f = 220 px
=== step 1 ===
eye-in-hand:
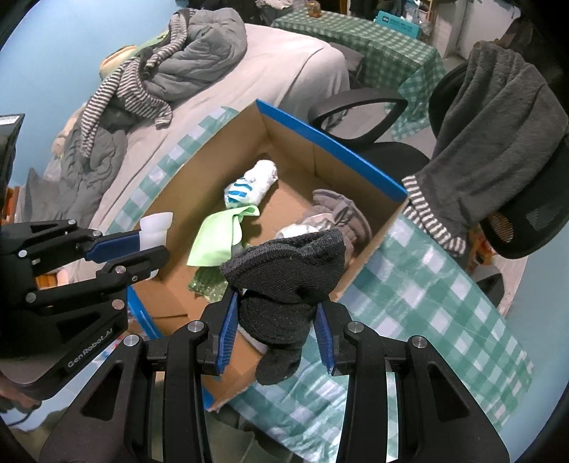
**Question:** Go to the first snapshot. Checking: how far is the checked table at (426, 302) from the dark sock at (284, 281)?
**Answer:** 0.276 m

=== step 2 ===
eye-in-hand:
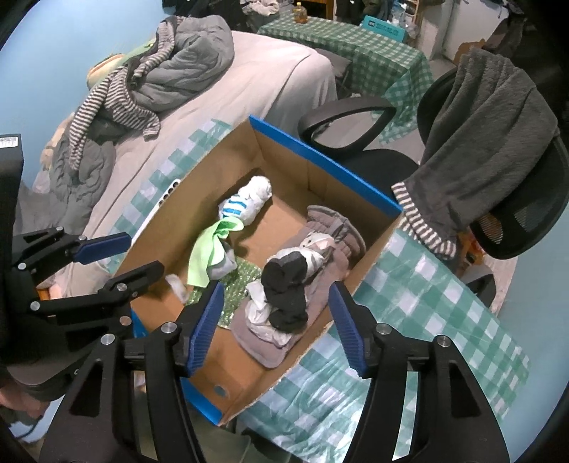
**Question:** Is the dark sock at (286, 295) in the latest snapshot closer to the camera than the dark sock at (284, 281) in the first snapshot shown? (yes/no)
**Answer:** No

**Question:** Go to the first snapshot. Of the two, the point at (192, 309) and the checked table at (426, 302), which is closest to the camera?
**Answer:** The checked table at (426, 302)

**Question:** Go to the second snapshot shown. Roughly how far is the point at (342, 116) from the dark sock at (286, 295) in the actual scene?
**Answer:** 0.456 m

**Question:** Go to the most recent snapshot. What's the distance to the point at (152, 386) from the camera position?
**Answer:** 0.048 m

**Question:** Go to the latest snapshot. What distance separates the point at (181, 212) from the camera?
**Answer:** 0.282 m

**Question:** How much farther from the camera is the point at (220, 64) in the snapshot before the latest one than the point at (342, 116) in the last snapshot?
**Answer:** 0.290 m

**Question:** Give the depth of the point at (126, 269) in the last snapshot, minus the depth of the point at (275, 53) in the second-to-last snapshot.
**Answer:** -0.569 m

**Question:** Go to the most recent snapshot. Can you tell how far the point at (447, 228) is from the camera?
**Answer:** 0.456 m

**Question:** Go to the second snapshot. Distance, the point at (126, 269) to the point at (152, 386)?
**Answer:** 0.254 m

